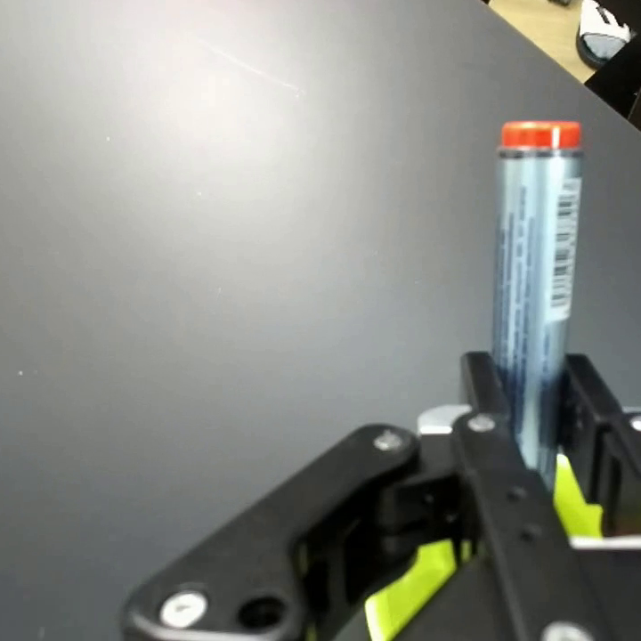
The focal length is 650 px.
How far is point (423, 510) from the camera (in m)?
0.121
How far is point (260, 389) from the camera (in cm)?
31.9
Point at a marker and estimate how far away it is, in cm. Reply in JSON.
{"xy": [537, 267], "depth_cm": 14.9}
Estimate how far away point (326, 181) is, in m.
0.374
